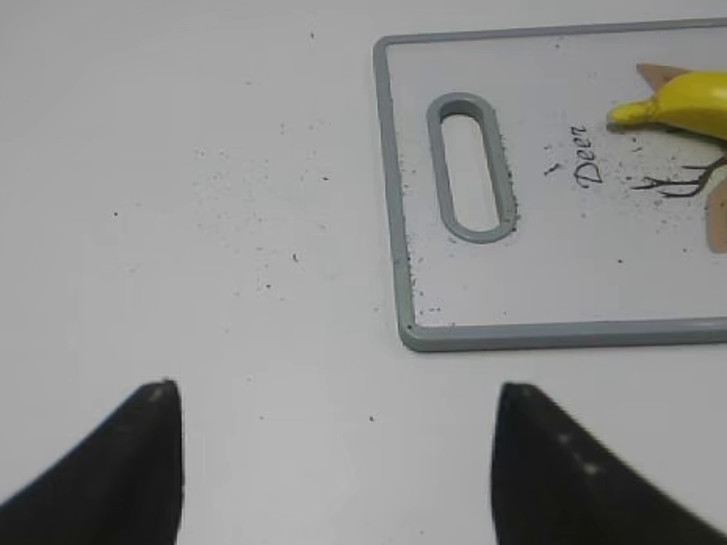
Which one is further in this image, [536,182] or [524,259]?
[536,182]

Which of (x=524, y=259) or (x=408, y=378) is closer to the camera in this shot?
(x=408, y=378)

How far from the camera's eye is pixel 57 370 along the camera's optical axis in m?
0.369

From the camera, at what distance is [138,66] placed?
0.490m

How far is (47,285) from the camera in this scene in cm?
39.6

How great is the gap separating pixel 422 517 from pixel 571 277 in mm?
141

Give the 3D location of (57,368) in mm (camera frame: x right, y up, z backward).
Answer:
(-148, -47, -369)

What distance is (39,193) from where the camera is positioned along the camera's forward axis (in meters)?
0.431

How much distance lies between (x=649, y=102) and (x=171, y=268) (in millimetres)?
280

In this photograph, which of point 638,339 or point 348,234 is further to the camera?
point 348,234

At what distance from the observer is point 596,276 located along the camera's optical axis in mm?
392

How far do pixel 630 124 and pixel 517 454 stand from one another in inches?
14.71

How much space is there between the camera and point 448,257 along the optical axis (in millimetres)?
400

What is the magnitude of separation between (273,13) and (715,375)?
1.150 ft

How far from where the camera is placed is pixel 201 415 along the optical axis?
0.356 m

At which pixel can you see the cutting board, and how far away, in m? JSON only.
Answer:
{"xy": [412, 198], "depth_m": 0.422}

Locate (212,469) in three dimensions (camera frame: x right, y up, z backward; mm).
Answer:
(-67, -87, -342)

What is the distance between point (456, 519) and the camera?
1.087 feet
